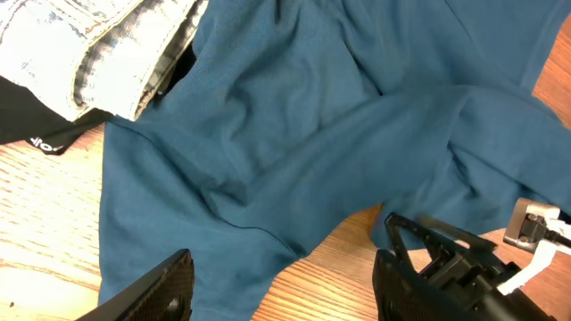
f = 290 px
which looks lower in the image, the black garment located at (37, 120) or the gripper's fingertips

The gripper's fingertips

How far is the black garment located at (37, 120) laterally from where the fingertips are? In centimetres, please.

Left 19.6 centimetres

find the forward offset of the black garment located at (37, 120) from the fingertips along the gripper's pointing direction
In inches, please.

5.8 inches

